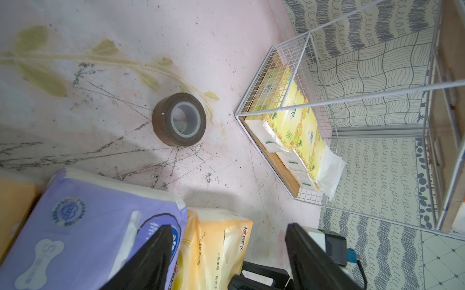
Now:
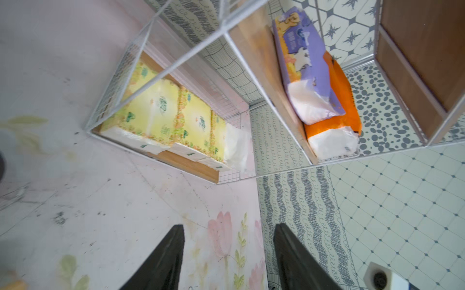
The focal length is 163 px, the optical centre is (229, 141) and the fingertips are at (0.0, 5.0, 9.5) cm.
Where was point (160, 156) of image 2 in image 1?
[269, 154]
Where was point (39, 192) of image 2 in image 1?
[204, 153]
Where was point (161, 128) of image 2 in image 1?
[287, 132]
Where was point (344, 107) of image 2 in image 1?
out of view
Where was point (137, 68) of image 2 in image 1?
[286, 74]
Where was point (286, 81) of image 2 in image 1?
out of view
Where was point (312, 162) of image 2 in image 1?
[440, 228]
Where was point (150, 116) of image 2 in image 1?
[283, 118]
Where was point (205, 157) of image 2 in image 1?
[303, 170]
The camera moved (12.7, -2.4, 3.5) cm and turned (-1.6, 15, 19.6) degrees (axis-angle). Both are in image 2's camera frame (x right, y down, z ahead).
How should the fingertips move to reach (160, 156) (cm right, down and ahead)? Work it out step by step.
Same point in image 1: (269, 154)
Lens distortion: small
With the camera's turn undone = (269, 154) rotated by (1.6, -15, -19.6) degrees = (228, 143)
Disparity in x = 228 - 160 = 68 px
Pixels from centre = 228 - 229 = -1 px
Depth = (focal length * move right - pixels from centre * move ahead) / disparity = (163 * 12.7 - (-1) * 3.5) / 68 = (2070.1 - (-3.5)) / 68 = 2073.6 / 68 = 30.5 cm
Right of the camera = (x - centre x) * depth / focal length = (160 - 229) * 30.5 / 163 = -12.9 cm
Down from the camera = (y - centre y) * depth / focal length = (156 - 141) * 30.5 / 163 = 2.8 cm
Offset = (right, down, depth) - fingertips = (-12.9, 2.8, 30.5) - (0.0, 5.0, 9.5) = (-12.9, -2.2, 21.0) cm
Would closing now pinch that exact spot? no
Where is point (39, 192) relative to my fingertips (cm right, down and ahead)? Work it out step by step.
Same point in image 1: (204, 153)
Lens distortion: small
With the camera's turn undone = (204, 153) rotated by (1.6, -15, -19.6) degrees = (164, 165)
Disparity in x = 164 - 39 = 125 px
Pixels from centre = 164 - 229 = -65 px
Depth = (focal length * move right - pixels from centre * move ahead) / disparity = (163 * 12.7 - (-65) * 3.5) / 125 = (2070.1 - (-227.5)) / 125 = 2297.6 / 125 = 18.4 cm
Right of the camera ~ -21.5 cm
Down from the camera ~ 5.5 cm
Offset = (right, down, depth) - fingertips = (-21.5, 5.5, 18.4) - (0.0, 5.0, 9.5) = (-21.5, 0.5, 8.9) cm
Would closing now pinch that exact spot? no
